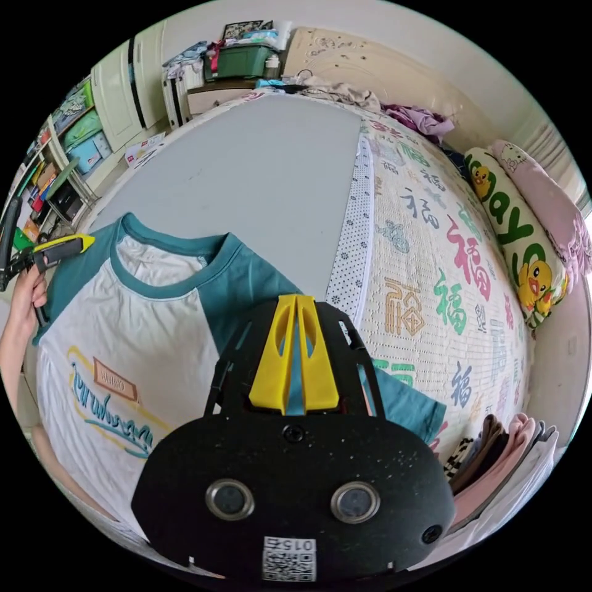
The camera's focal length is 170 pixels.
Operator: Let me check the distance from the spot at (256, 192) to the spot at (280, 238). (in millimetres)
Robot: ~113 millimetres.
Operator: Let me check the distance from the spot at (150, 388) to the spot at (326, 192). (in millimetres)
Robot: ~431 millimetres.
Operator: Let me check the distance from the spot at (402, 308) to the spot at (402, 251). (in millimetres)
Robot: ~121 millimetres.
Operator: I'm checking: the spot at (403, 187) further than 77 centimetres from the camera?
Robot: Nope.
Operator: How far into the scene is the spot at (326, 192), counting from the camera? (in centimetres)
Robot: ~30 centimetres.
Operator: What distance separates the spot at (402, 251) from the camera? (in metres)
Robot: ~0.30 metres.
